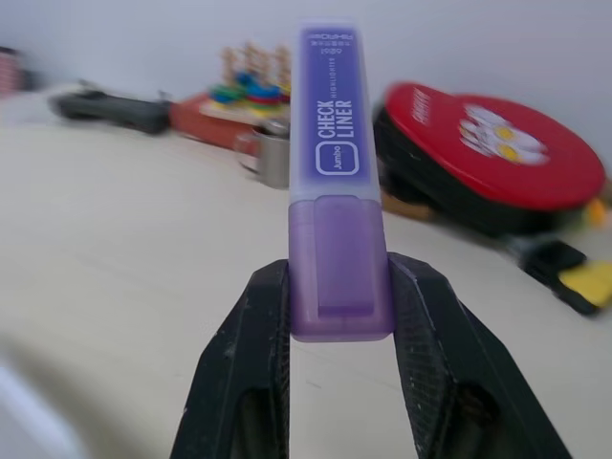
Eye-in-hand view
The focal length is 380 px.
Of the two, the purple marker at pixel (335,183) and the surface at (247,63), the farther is the surface at (247,63).
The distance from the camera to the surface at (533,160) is 16.8 inches.
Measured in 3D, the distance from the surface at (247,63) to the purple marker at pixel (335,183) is 23.2 inches.
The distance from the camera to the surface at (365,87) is 4.9 inches.
